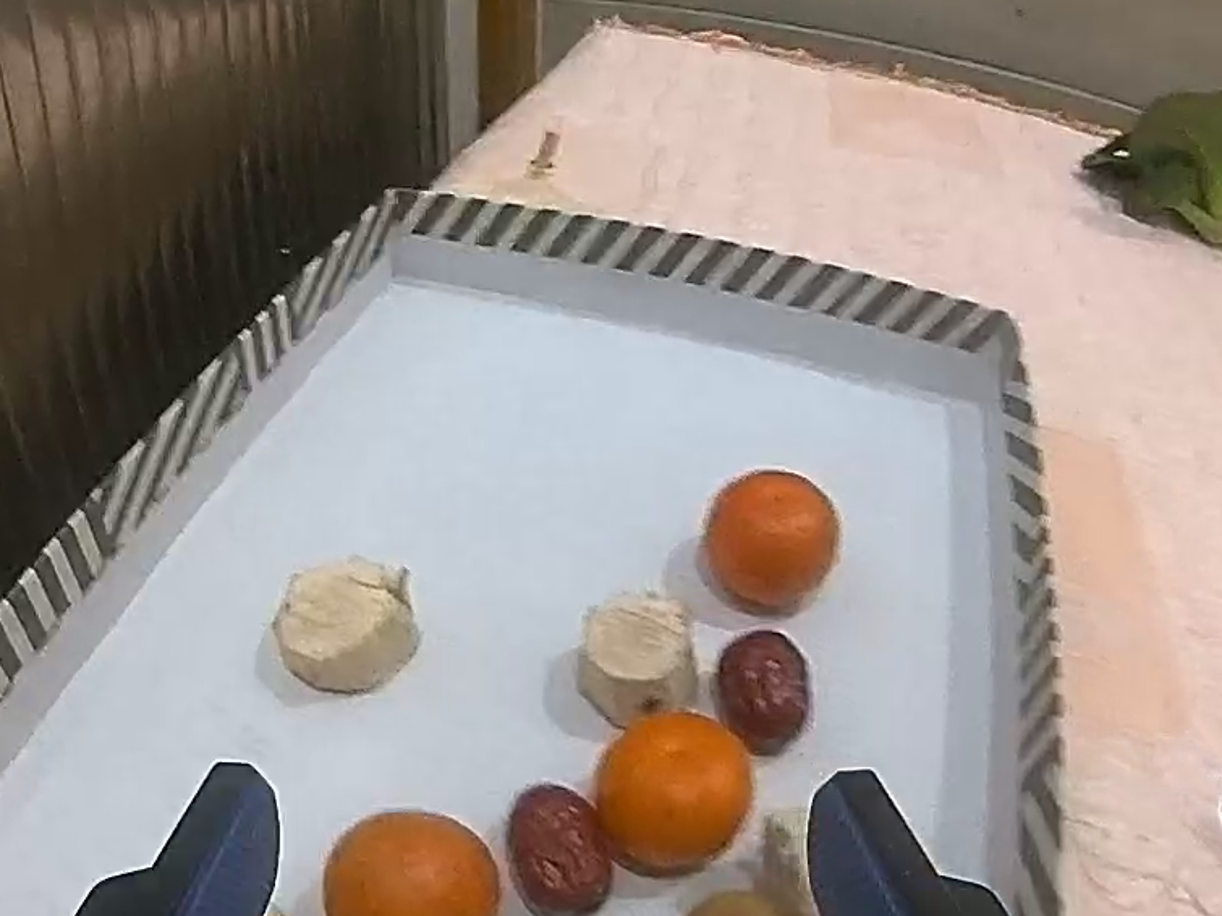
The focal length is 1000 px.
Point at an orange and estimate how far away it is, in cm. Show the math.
Position in the image: (674, 780)
Edge pixels: (673, 711), (673, 873)
Apparent size = 873 - 711 = 162 px
Actual size ≈ 3.2 cm
Distance from the camera = focal length × actual size / apparent size = 1000 × 3.2 / 162 = 19.8 cm
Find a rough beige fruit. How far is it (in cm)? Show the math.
Position in the image: (340, 627)
Edge pixels: (275, 640), (412, 615)
Apparent size = √((412 - 275)² + (640 - 615)²) = 139 px
Actual size ≈ 3.2 cm
Distance from the camera = focal length × actual size / apparent size = 1000 × 3.2 / 139 = 23.0 cm
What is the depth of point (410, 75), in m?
0.699
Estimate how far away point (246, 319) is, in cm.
57.2
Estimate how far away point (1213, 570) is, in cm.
27.1
